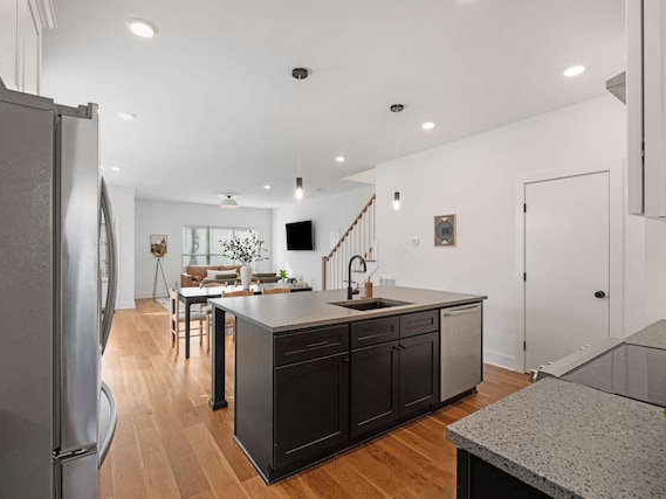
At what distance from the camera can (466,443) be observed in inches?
32.6

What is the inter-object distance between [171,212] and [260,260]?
2885mm

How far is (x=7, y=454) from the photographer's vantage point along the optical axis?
3.11 feet

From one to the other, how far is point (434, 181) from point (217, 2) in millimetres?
3284

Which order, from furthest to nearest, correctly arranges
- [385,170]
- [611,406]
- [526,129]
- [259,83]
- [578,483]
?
[385,170], [526,129], [259,83], [611,406], [578,483]

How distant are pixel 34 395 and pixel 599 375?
181cm

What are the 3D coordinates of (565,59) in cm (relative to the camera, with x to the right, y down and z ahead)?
(163, -133, 245)

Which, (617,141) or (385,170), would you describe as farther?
(385,170)

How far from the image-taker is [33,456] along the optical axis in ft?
3.22

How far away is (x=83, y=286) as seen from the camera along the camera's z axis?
1075 millimetres

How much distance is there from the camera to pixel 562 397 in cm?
104

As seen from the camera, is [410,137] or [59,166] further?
[410,137]

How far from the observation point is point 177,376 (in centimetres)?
359

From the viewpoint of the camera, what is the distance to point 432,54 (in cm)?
238

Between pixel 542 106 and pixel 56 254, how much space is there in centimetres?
381

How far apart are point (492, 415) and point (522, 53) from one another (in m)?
2.44

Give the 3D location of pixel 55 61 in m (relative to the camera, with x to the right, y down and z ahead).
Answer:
(-1.93, -1.31, 2.41)

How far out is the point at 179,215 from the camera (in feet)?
31.7

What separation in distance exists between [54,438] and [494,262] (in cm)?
387

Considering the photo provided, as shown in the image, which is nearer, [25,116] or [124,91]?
[25,116]

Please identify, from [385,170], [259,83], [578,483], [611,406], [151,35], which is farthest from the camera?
[385,170]

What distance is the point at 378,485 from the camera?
6.34ft

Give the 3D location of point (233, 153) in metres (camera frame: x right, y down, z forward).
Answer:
(-1.38, -1.33, 4.80)
